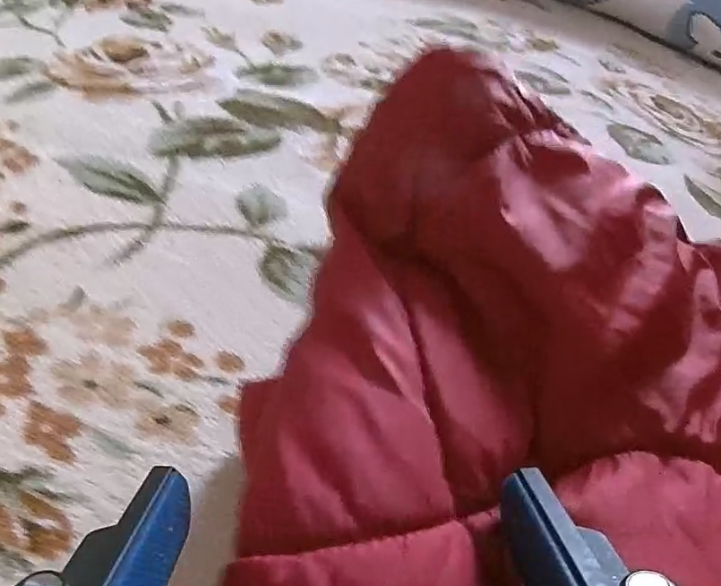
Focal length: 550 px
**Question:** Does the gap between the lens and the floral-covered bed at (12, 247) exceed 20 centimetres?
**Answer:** Yes

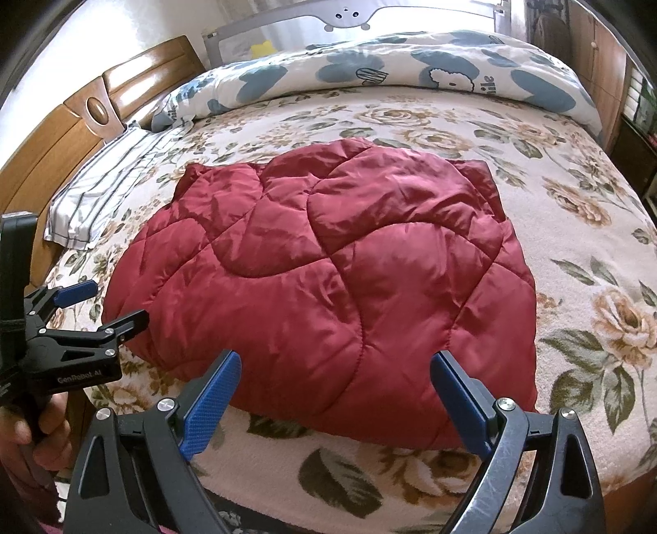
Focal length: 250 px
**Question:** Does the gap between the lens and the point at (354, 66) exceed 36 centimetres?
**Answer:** Yes

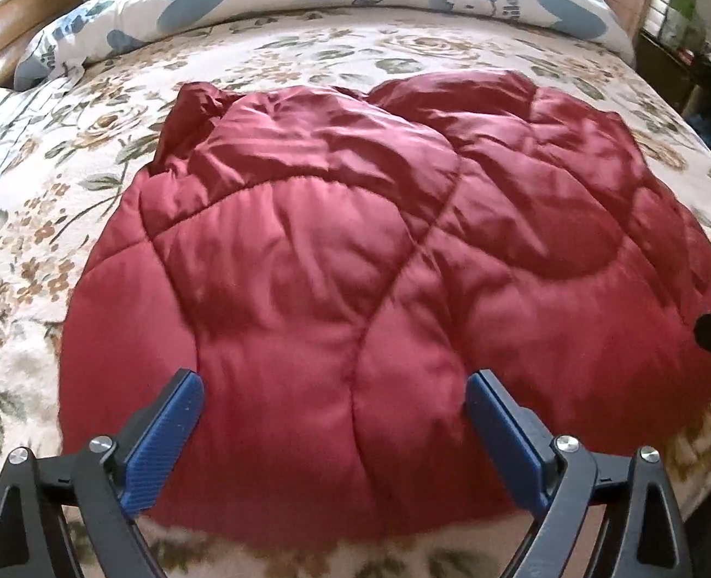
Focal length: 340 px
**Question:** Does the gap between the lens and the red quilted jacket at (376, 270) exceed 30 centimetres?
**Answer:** No

